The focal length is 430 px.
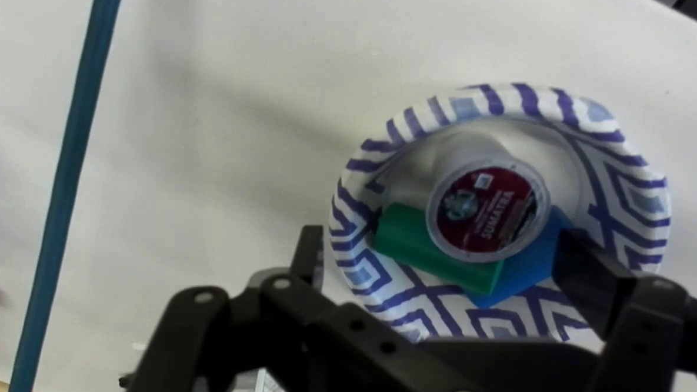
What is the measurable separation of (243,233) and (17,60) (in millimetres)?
147

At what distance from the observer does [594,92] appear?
7.49 inches

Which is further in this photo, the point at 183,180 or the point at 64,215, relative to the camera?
the point at 183,180

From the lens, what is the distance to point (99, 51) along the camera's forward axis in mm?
166

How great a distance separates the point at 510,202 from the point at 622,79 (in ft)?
0.248

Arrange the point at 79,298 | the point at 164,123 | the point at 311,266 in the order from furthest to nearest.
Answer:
the point at 79,298, the point at 164,123, the point at 311,266

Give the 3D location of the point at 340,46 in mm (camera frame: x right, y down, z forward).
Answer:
(-3, -68, 196)

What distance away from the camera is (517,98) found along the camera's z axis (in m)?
0.159

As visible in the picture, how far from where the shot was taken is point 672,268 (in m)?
0.229

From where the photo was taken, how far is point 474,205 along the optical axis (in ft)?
0.582

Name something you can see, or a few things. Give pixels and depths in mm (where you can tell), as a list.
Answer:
- bowl (524, 99): 159 mm
- cord (69, 178)
- pod (487, 211): 178 mm

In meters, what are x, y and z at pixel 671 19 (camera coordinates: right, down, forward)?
(0.130, -0.071, 0.172)

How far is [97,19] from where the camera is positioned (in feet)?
0.530

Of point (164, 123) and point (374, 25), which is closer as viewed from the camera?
point (374, 25)

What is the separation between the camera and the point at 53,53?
0.725 feet

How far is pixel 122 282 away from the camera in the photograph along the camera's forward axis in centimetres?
30.1

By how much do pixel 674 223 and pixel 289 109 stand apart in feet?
0.665

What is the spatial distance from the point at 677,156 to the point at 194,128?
23.7 cm
